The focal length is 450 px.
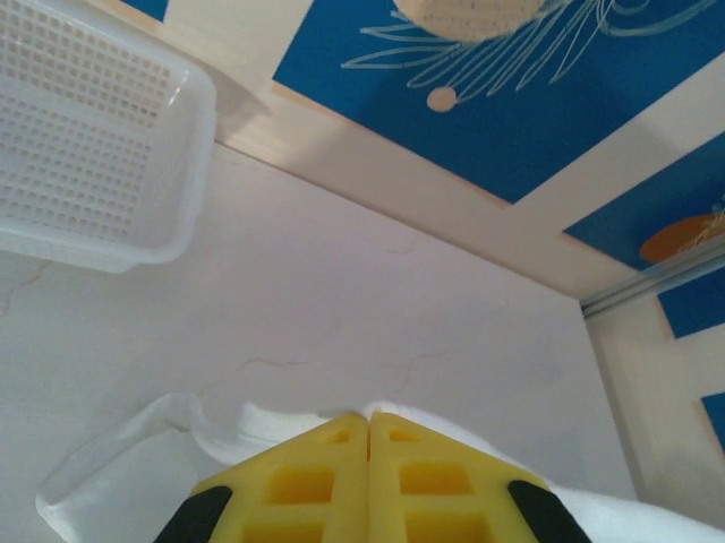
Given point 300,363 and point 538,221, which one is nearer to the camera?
point 300,363

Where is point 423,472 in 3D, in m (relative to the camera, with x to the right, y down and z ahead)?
(0.010, 0.033, 0.072)

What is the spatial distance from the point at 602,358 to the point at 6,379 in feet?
3.188

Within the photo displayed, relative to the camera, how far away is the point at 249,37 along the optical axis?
1.569 feet

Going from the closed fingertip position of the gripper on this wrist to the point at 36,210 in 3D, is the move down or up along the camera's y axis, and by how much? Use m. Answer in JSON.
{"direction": "up", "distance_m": 0.092}

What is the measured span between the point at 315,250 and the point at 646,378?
69.4 centimetres

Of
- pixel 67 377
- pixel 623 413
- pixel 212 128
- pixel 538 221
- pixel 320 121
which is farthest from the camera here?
pixel 623 413

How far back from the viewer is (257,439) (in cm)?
44.1

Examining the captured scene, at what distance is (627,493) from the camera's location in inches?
28.68

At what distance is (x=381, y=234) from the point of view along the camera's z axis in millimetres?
691

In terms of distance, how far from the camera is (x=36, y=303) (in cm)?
39.1

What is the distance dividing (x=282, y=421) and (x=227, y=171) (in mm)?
324

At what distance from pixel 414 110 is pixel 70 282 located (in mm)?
424

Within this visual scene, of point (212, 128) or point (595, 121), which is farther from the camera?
point (595, 121)

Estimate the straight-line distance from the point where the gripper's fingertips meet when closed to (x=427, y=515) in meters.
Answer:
0.035

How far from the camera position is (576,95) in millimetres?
541

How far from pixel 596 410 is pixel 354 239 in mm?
543

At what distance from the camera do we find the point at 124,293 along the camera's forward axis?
43.7cm

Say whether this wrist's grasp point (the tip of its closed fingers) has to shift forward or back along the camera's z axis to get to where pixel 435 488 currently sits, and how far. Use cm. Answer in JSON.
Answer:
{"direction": "back", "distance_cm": 2.1}

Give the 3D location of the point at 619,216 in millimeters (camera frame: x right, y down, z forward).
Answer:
(426, -90, 735)

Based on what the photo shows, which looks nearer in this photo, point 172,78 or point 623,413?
point 172,78

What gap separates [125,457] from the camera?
37.4 centimetres

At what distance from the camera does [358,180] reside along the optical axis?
65.8cm

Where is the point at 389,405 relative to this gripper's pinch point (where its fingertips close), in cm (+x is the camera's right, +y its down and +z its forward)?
(3.0, 13.1, 45.4)

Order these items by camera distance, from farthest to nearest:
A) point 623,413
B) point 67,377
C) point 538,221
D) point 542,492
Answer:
point 623,413
point 538,221
point 67,377
point 542,492

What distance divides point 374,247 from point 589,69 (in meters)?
0.353

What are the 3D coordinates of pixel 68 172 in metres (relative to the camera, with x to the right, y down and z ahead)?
(-0.303, -0.101, 0.453)
